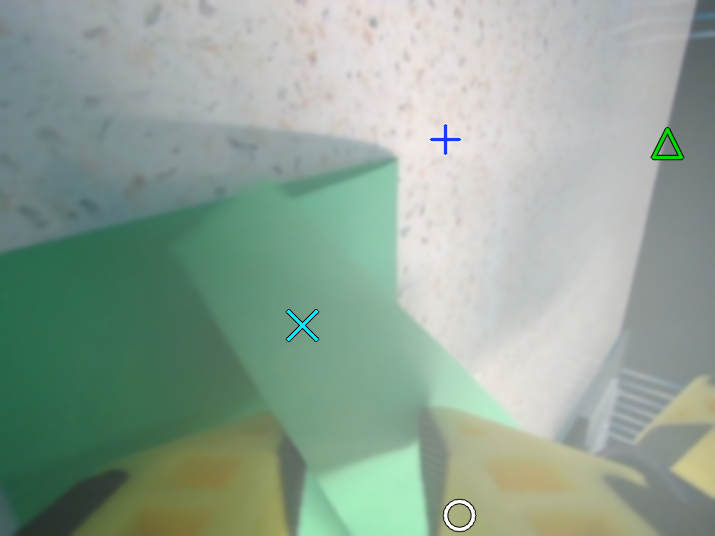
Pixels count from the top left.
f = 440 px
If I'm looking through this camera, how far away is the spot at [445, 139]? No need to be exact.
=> Around 132 millimeters.
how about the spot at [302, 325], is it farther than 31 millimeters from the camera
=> Yes.
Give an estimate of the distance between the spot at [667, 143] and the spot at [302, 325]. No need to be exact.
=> Around 617 millimeters.
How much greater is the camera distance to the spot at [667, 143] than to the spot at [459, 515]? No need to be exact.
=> Around 464 millimeters.
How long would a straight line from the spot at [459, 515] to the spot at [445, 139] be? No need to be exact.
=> Around 104 millimeters.
